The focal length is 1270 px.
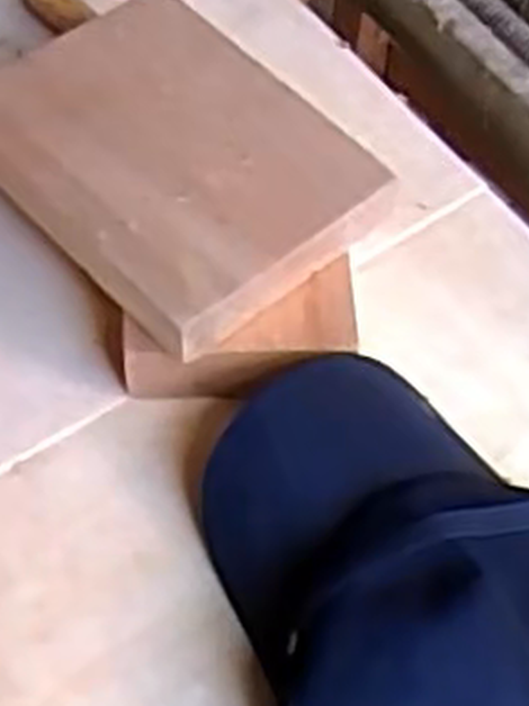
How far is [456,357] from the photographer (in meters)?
0.703

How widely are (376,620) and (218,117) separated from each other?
29.2cm

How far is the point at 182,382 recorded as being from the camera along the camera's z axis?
0.664m

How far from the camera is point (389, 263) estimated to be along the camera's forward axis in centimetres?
73.6

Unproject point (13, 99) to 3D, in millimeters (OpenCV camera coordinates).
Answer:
(-137, -138, 690)

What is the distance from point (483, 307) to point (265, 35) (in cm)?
25.7

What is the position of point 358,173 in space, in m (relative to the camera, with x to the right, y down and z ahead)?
(0.049, -0.093, 0.659)

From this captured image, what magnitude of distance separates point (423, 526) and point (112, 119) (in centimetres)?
28.0

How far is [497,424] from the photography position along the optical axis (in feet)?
2.220

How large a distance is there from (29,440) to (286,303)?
0.496ft

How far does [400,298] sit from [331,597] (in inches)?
8.67

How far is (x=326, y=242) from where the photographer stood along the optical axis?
0.659m

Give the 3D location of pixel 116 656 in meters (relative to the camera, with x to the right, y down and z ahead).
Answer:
(-0.069, 0.141, 0.603)

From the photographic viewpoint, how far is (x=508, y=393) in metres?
0.691

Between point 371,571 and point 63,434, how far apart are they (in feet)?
0.629

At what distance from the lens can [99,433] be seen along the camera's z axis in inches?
26.32

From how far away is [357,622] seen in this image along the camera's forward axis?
1.802ft

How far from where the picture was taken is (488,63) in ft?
2.555
